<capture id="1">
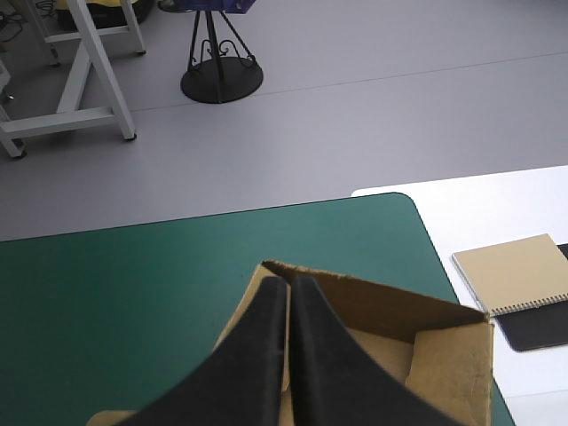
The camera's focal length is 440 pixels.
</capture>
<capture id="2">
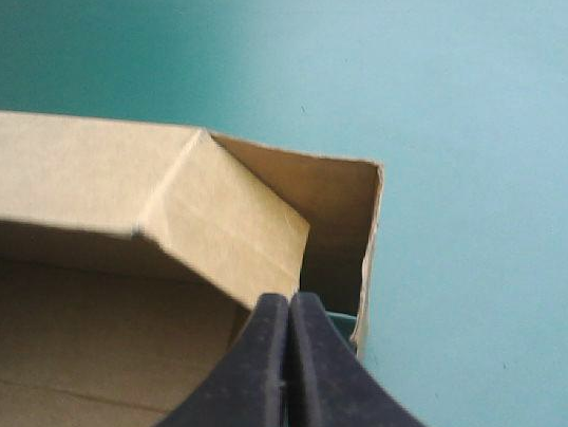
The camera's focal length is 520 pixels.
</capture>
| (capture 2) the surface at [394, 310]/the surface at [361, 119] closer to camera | surface at [394, 310] |
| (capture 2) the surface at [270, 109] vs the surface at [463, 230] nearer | surface at [463, 230] |
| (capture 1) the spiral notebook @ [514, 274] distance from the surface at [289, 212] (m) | 0.39 |
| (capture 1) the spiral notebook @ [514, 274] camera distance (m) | 0.73 |
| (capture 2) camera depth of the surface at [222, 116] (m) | 0.56 |
